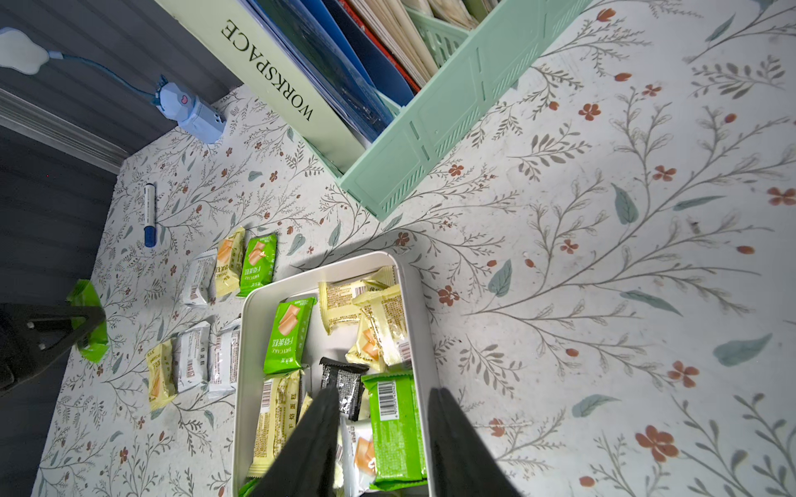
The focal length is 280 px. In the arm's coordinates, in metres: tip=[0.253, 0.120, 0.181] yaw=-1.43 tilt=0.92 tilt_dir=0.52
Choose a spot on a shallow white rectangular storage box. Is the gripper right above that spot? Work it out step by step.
Shallow white rectangular storage box: at (263, 299)
Spot straight below the gripper: (472, 376)
Offset right in the picture ≈ -0.215 m
Offset up in the picture ≈ 0.070 m
Picture right, in the arm's axes = (cos(yaw), sin(yaw)) = (cos(-1.43), sin(-1.43)) = (0.140, -0.990)
Picture up, in the arm's axes = (-sin(yaw), cos(yaw)) = (0.990, 0.140)
Move = offset right * picture right + offset up * picture up = -0.215 * (0.140, -0.990) + 0.070 * (0.990, 0.140) = (0.039, 0.223) m
Target = tip + move = (0.253, 0.120) + (0.039, 0.223) = (0.292, 0.343) m
Length of the move = sqrt(0.039^2 + 0.223^2) = 0.226 m
Lined up (within 0.02 m)? 0.226 >= 0.02, so no
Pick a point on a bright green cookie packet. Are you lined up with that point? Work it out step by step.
Bright green cookie packet: at (261, 251)
Spot straight below the gripper: (472, 376)
Offset right in the picture ≈ -0.264 m
Offset up in the picture ≈ 0.138 m
Picture right, in the arm's axes = (cos(yaw), sin(yaw)) = (cos(-1.43), sin(-1.43)) = (0.140, -0.990)
Picture up, in the arm's axes = (-sin(yaw), cos(yaw)) = (0.990, 0.140)
Move = offset right * picture right + offset up * picture up = -0.264 * (0.140, -0.990) + 0.138 * (0.990, 0.140) = (0.100, 0.281) m
Target = tip + move = (0.253, 0.120) + (0.100, 0.281) = (0.353, 0.401) m
Length of the move = sqrt(0.100^2 + 0.281^2) = 0.298 m
Lined up (within 0.02 m)? 0.298 >= 0.02, so no
